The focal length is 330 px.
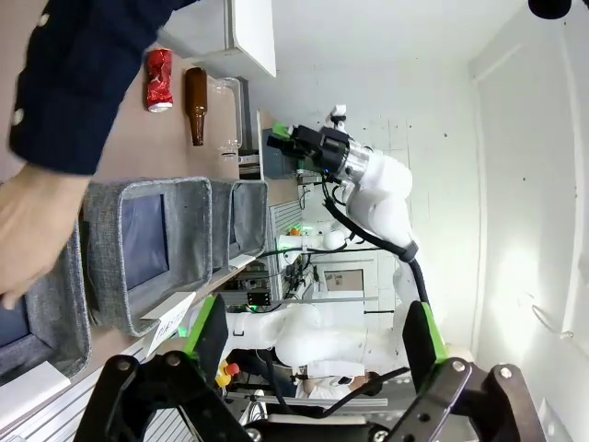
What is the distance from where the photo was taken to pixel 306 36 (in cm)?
305.0

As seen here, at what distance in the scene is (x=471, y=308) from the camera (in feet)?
12.874

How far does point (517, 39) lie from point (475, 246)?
99.40 inches

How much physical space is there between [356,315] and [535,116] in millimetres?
2305

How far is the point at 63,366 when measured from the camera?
309 millimetres

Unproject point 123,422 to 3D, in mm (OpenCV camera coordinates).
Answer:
(-51, 58, 78)

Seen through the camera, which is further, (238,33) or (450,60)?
(450,60)

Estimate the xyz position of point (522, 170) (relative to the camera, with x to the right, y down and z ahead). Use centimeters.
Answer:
(217.4, -52.6, 264.2)

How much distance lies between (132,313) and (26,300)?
22.0cm

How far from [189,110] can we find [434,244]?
3806mm

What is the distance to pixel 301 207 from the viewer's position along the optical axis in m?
3.177

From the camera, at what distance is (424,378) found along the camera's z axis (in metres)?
0.101

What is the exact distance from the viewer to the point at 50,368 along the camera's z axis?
28.8 centimetres

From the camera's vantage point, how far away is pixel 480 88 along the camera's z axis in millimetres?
3260

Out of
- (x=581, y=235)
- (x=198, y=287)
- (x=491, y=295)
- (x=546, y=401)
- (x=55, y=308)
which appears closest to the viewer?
(x=55, y=308)

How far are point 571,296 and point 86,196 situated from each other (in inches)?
115.16

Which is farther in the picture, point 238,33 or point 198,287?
point 238,33

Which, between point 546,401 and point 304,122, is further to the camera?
point 304,122

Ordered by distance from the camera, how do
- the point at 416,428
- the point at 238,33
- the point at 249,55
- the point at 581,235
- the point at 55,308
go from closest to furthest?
the point at 416,428 → the point at 55,308 → the point at 238,33 → the point at 249,55 → the point at 581,235

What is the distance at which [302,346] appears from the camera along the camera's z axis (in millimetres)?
883

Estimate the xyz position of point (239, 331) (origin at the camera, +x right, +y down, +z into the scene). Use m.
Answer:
(-0.162, 0.311, 0.947)

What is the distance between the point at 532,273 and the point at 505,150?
50.33 inches

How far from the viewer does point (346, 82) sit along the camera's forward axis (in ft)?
12.486
